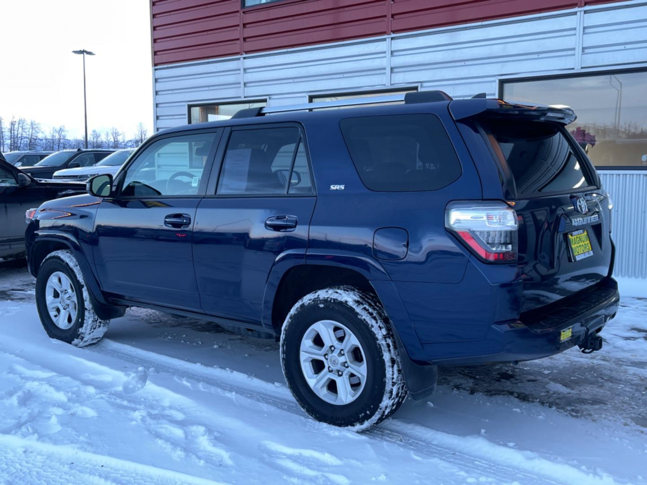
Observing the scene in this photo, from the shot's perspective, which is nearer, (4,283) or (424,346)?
(424,346)

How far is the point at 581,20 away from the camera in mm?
7324

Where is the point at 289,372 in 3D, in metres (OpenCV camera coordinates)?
(-0.20, 0.78, 3.76)

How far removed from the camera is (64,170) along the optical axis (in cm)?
1722

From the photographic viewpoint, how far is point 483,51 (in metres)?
8.06

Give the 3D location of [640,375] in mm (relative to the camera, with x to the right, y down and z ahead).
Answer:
(2291, 964, 4543)

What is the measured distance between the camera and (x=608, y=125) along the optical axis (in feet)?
24.6

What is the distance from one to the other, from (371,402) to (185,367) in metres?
1.80

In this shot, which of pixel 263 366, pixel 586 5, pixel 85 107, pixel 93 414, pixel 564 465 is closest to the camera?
pixel 564 465

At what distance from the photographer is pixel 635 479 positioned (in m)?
3.01

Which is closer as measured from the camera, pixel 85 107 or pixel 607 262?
pixel 607 262

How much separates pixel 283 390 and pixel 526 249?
193cm

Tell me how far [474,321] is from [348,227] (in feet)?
2.83

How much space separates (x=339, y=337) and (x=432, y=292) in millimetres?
673

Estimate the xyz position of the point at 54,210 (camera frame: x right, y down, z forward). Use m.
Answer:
(-2.31, -0.28, 5.38)

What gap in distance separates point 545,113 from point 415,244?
109cm

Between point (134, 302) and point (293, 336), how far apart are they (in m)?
1.74

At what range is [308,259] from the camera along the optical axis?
12.0 feet

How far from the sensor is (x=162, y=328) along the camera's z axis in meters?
5.95

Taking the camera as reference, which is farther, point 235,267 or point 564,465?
point 235,267

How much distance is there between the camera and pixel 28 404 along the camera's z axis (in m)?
3.83

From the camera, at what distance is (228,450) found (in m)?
3.29

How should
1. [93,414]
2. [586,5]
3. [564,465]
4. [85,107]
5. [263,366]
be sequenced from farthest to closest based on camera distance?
[85,107] → [586,5] → [263,366] → [93,414] → [564,465]
